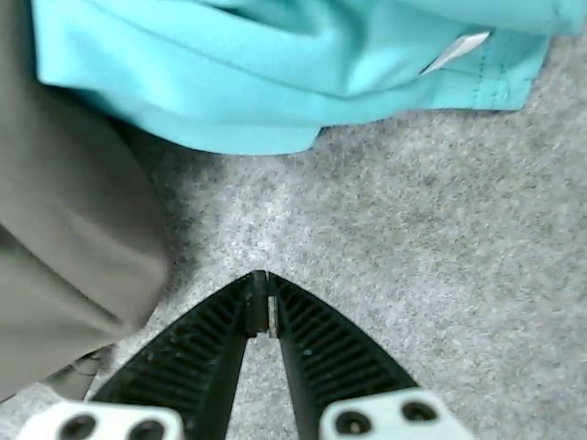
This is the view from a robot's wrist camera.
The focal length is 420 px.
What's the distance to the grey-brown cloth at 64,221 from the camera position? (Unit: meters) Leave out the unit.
0.114
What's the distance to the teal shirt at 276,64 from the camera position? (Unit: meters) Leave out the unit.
0.084
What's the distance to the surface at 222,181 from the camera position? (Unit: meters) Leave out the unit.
0.145
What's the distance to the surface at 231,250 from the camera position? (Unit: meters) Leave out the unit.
0.154
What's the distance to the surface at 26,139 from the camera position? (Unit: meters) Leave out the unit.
0.084
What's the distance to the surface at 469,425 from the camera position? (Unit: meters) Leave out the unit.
0.182
